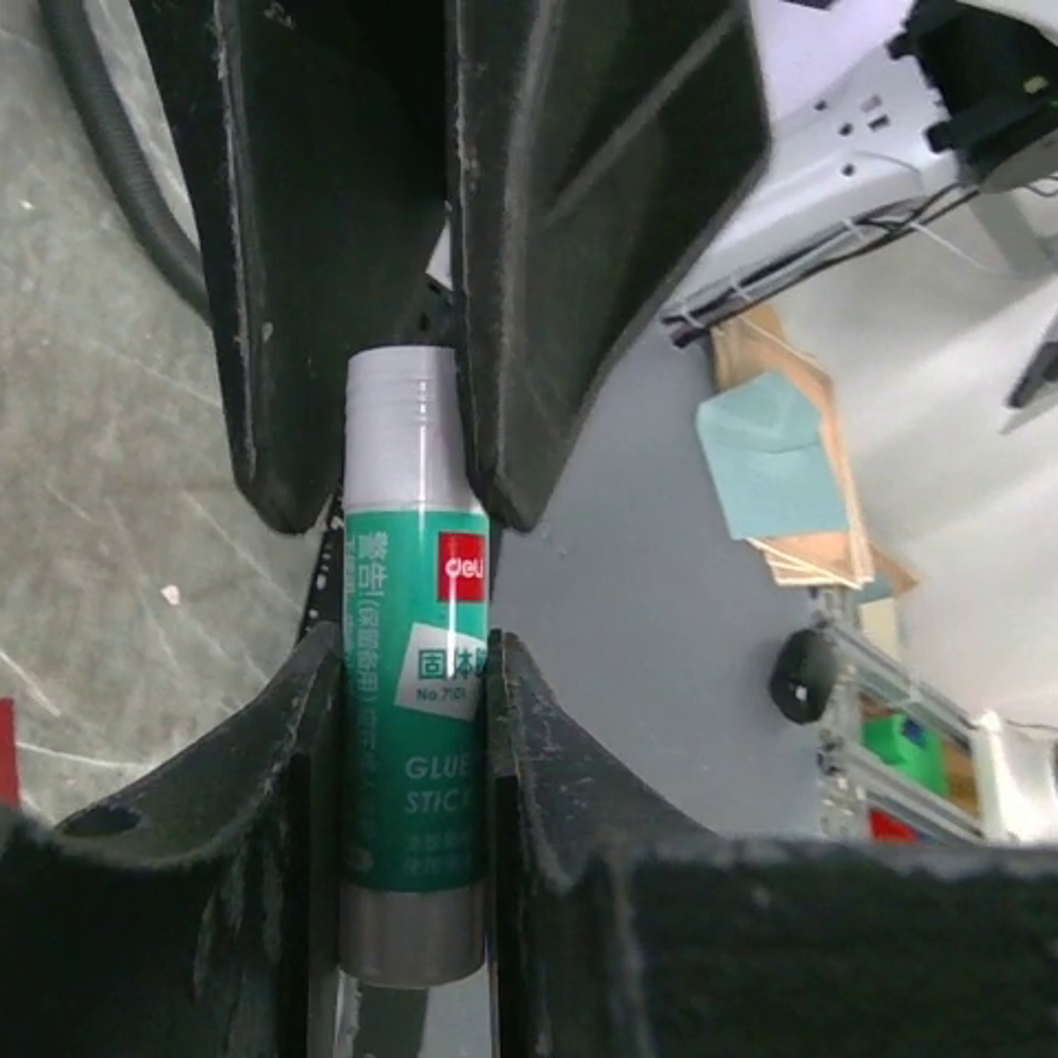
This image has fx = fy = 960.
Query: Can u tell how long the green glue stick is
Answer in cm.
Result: 8.0 cm
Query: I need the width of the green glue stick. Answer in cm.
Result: 1.7 cm
